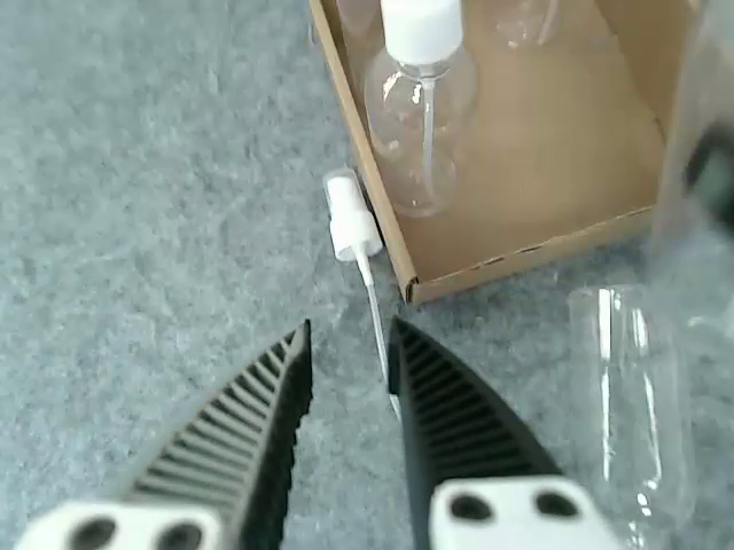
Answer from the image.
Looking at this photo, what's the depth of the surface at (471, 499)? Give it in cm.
Somewhere near 7.5 cm.
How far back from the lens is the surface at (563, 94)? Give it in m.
Looks like 0.313 m.
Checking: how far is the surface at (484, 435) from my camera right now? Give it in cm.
Approximately 8.8 cm.
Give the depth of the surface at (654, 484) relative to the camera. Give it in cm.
I'd estimate 24.0 cm.
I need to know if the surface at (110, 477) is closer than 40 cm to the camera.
Yep
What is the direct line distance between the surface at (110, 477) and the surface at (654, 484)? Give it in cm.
26.5 cm
